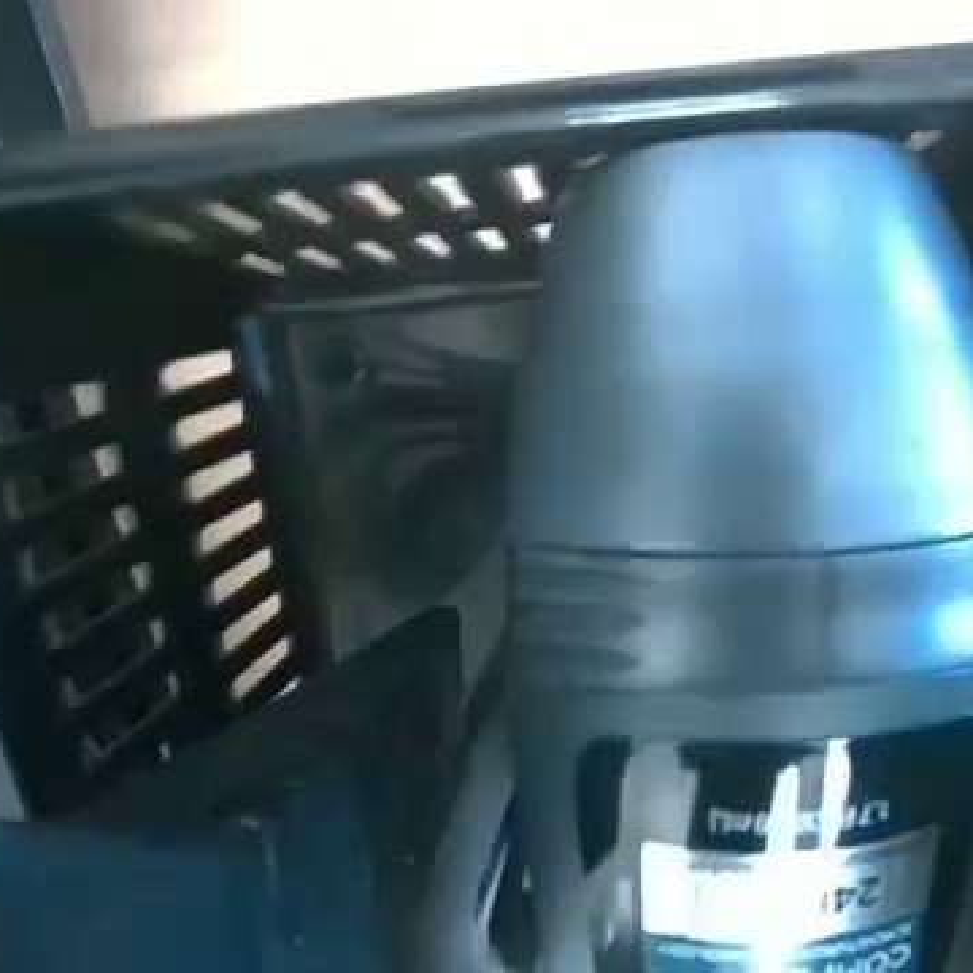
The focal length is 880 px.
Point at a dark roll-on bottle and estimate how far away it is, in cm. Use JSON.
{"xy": [774, 636], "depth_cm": 6.7}
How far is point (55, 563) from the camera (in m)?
0.093
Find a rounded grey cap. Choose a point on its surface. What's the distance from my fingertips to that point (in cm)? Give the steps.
Where the fingertips would meet: pixel (695, 647), depth ≈ 11.0 cm
Rounded grey cap: pixel (766, 406), depth ≈ 6.7 cm
Forward = object depth - fingertip depth = 6.7 - 11.0 = -4.3 cm
Right of the fingertips ≈ 0.2 cm
Down from the fingertips ≈ -2.6 cm
Straight-line distance = sqrt(forward^2 + right^2 + down^2) = sqrt((-4.3)^2 + 0.2^2 + (-2.6)^2) = 5.0 cm
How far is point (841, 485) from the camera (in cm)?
6.7
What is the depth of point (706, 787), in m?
0.068
